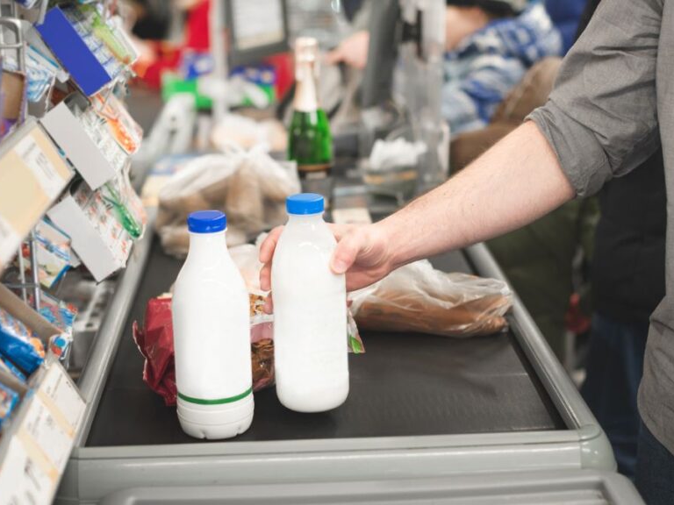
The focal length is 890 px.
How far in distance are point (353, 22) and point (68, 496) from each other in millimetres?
4019

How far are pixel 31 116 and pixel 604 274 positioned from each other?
183 cm

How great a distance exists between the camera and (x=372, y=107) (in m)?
2.98

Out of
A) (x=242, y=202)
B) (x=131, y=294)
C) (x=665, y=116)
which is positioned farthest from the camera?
(x=242, y=202)

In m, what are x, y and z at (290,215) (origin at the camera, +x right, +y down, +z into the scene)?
(-0.06, -0.05, 1.20)

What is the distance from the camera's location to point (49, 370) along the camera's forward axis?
1.05 m

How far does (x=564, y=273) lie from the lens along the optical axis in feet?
10.8

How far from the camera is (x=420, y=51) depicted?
2762 mm

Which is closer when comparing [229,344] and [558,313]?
[229,344]

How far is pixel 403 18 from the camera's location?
298cm

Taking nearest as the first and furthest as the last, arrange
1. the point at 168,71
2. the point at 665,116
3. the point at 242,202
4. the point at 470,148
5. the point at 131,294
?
the point at 665,116 → the point at 131,294 → the point at 242,202 → the point at 470,148 → the point at 168,71

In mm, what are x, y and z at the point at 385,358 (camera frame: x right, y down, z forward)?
(83, 181, 1526)

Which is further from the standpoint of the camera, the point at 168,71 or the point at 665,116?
the point at 168,71

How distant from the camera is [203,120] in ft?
12.9

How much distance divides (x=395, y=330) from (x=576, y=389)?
1.23ft

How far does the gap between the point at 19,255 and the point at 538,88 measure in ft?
7.30

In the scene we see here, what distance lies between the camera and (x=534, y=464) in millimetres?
1194

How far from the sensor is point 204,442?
1230 mm

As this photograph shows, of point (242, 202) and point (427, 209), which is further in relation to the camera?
point (242, 202)

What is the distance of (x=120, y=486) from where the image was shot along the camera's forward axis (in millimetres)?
1172

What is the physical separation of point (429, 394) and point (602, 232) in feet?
4.50

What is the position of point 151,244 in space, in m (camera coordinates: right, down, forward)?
(-0.44, -0.02, 2.16)

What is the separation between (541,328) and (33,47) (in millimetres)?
2428
